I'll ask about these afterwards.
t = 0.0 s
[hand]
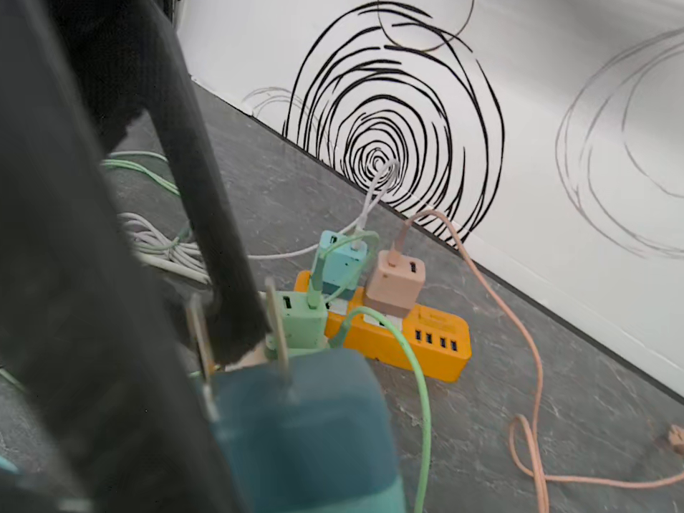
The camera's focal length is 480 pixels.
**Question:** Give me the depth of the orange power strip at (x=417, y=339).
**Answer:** 413 millimeters

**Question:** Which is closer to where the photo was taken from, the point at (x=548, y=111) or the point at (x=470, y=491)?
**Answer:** The point at (x=470, y=491)

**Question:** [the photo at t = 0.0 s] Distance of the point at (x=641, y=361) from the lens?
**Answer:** 541 millimeters

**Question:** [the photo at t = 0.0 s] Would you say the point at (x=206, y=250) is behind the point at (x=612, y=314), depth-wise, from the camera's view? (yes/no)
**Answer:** No

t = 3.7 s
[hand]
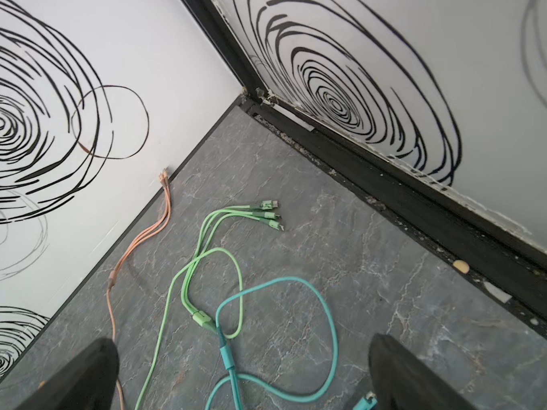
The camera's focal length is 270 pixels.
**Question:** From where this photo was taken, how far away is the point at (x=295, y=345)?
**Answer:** 274 millimeters

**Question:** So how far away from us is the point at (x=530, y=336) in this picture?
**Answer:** 209 millimeters

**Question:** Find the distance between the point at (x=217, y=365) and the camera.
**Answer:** 303 millimeters

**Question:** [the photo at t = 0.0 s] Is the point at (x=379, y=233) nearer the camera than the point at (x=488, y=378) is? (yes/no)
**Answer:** No

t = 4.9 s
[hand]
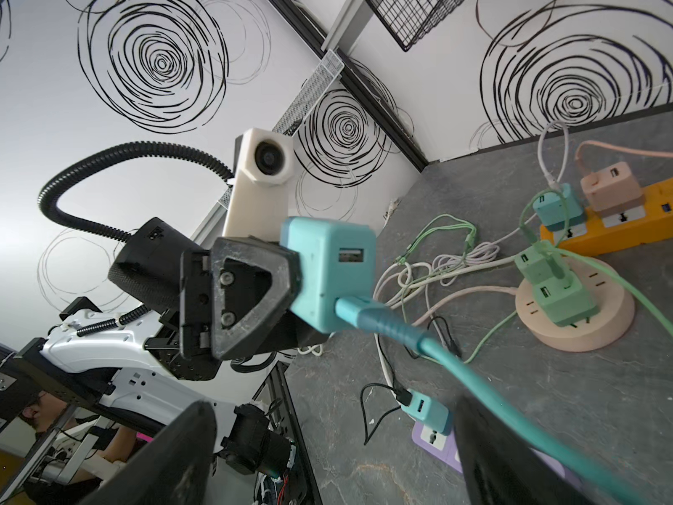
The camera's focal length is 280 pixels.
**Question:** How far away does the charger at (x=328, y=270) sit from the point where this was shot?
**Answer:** 102 millimeters

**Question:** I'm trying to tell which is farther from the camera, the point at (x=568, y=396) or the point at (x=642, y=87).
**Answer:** The point at (x=642, y=87)

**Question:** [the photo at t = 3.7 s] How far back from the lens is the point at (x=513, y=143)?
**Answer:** 185 millimeters

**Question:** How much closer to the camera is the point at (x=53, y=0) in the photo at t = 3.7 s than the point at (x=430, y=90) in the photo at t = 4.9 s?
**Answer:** 402 millimeters

